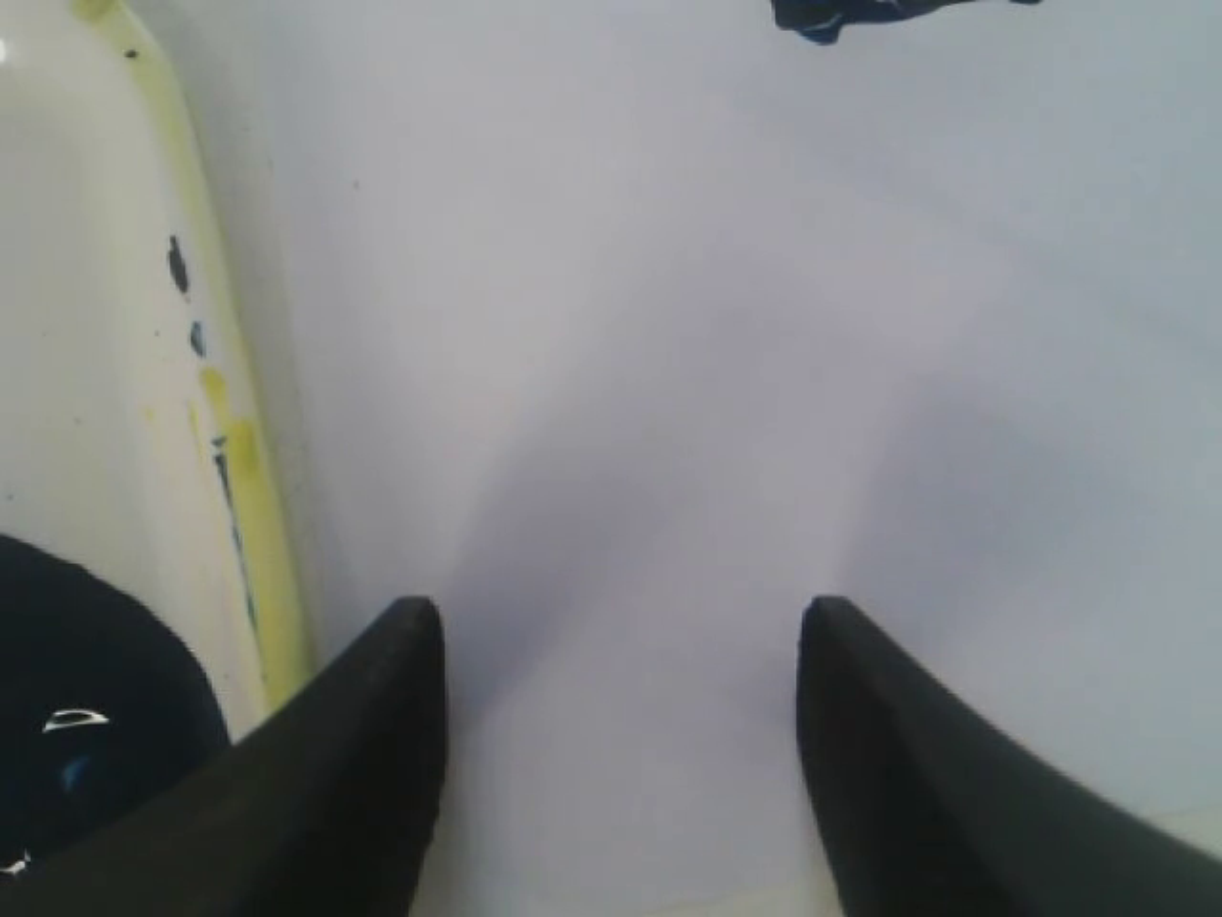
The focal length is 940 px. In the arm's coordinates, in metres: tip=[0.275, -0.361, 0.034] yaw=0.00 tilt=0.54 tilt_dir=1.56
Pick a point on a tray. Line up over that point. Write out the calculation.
Tray: pixel (115, 383)
Going straight down, the gripper lands at: (619, 659)
Offset right in the image: about -0.072 m
Offset up in the image: about 0.038 m
Image right, in the arm's axes = (cos(yaw), sin(yaw)) = (cos(0.00), sin(0.00)) = (1.000, 0.000)
Image up, in the arm's axes = (-sin(yaw), cos(yaw)) = (0.000, 1.000)
Move = offset right * image right + offset up * image up = -0.072 * (1.000, 0.000) + 0.038 * (0.000, 1.000) = (-0.072, 0.038) m
Target = tip + move = (0.275, -0.361) + (-0.072, 0.038) = (0.203, -0.323) m
Length of the move = sqrt((-0.072)^2 + 0.038^2) = 0.081 m
Lined up before moving (within 0.02 m)? 0.081 >= 0.02, so no
